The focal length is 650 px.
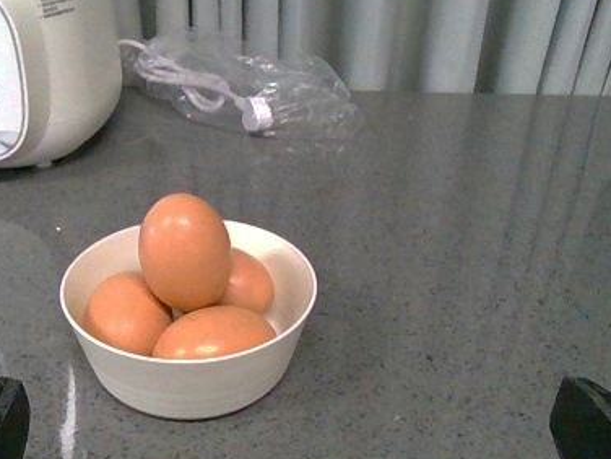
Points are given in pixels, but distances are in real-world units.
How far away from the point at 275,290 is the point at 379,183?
0.220 m

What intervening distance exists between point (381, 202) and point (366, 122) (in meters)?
0.182

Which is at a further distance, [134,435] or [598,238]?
[598,238]

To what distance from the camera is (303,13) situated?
69.5 centimetres

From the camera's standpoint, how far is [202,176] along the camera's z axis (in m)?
0.517

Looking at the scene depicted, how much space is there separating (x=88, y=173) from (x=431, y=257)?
0.903 ft

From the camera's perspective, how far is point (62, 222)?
1.428 ft

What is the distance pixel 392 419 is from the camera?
0.974 ft

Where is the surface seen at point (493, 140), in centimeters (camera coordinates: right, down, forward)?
(17.2, -8.1, 62.6)

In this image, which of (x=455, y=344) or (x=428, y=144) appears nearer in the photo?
(x=455, y=344)

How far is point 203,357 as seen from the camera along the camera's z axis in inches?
10.45

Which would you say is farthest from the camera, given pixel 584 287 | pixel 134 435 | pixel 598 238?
pixel 598 238

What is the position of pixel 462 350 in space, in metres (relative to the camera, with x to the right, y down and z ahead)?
(0.080, 0.063, 0.345)

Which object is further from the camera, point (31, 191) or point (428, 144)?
point (428, 144)

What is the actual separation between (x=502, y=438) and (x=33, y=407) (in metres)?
0.211

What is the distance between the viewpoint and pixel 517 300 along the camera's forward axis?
0.391 meters

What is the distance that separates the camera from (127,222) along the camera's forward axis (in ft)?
1.450

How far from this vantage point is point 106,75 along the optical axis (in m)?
0.534

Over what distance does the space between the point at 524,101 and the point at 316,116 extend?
26.8cm

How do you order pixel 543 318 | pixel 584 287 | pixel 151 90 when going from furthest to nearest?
pixel 151 90 → pixel 584 287 → pixel 543 318

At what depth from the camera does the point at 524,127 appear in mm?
663

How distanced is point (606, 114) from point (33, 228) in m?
0.587

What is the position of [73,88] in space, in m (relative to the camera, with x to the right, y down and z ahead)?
(-0.177, -0.107, 0.479)
